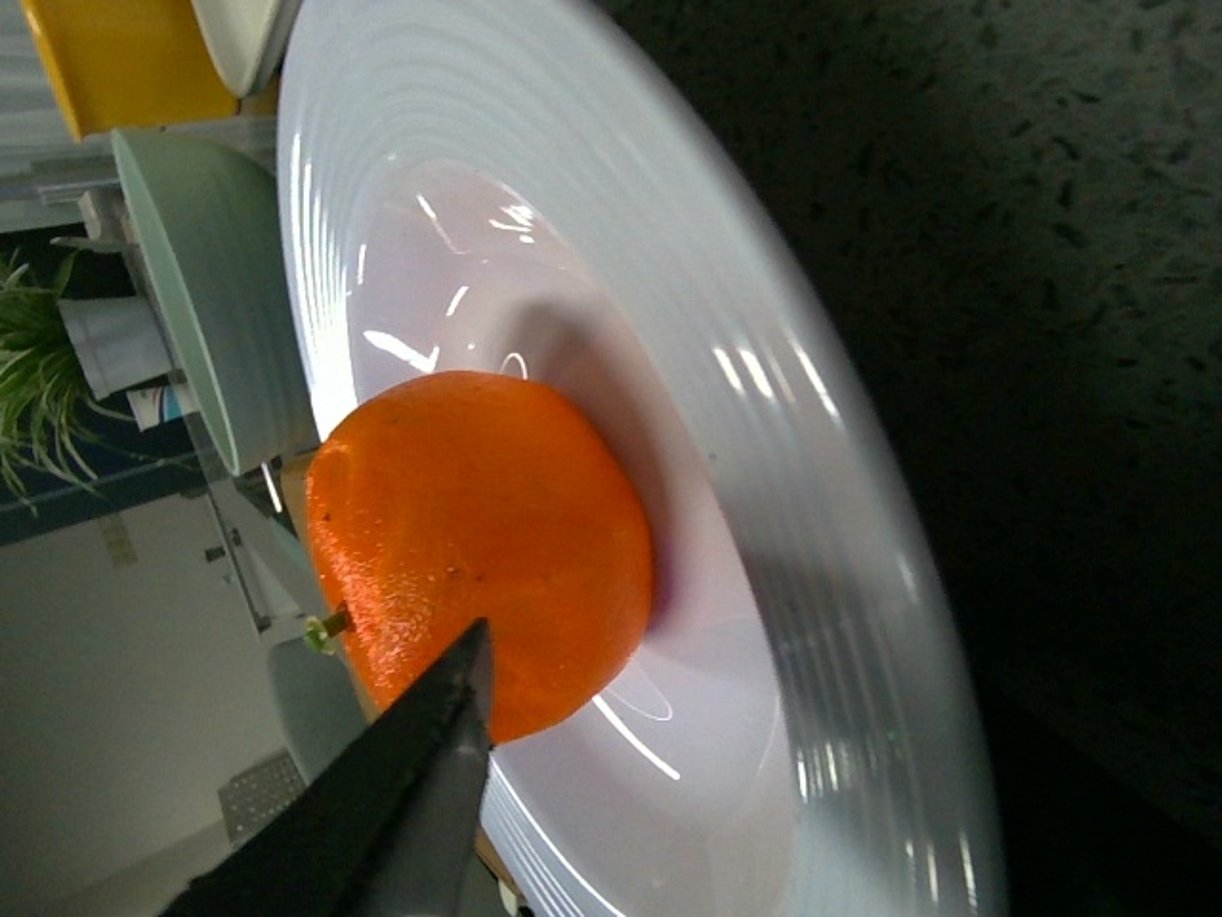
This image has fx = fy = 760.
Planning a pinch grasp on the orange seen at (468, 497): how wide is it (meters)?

0.055 meters

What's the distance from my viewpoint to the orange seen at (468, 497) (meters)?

0.125 meters

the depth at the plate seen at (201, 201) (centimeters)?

25.0 centimeters

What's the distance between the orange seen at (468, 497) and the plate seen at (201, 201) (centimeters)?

19.2 centimeters

